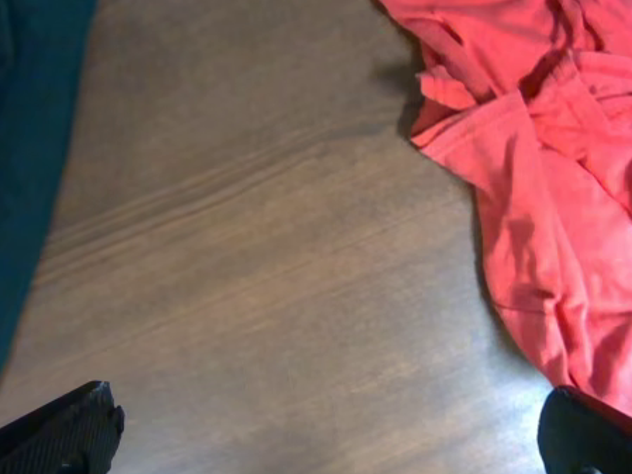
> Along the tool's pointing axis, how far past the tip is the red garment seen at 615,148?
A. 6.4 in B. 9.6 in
B
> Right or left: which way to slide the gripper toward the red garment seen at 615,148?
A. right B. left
A
